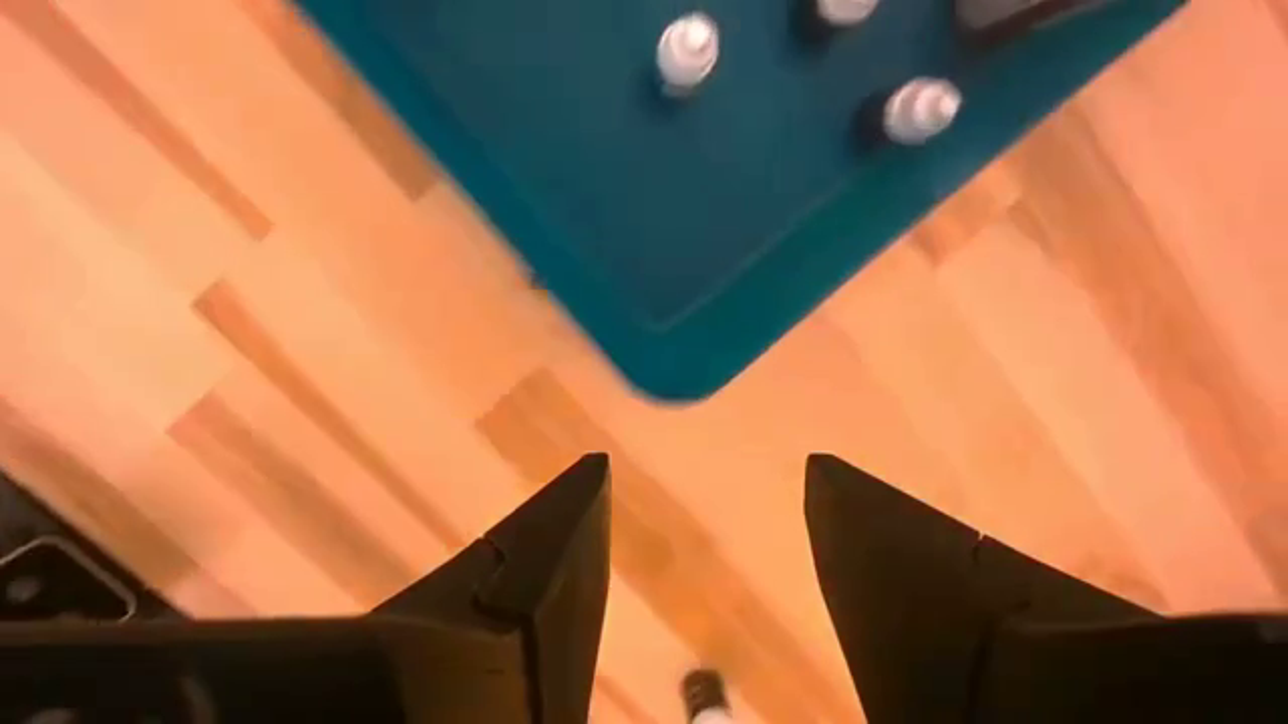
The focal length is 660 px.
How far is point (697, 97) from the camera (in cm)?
23.7
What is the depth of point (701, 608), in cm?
28.3
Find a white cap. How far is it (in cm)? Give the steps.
Position in the image: (691, 37)
Edge pixels: (657, 52), (717, 52)
Apparent span = 717 - 657 = 60 px
Real span ≈ 1.8 cm
Distance = focal length * real span / apparent span = 660 * 1.8 / 60 = 19.8 cm
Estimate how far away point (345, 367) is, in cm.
25.1
